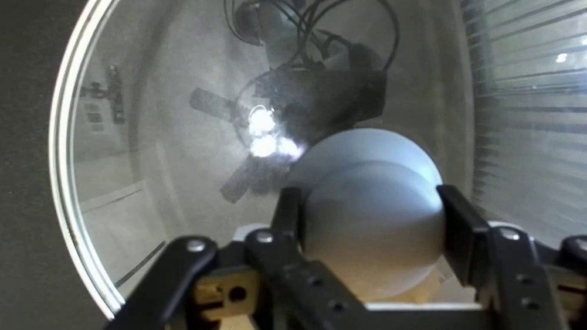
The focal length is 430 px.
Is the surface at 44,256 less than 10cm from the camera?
No
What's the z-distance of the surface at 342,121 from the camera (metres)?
0.27m
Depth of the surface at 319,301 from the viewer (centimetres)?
9cm
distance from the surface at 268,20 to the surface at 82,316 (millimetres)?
230mm
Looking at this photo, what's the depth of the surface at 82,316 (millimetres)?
289mm
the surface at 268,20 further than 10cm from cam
Yes
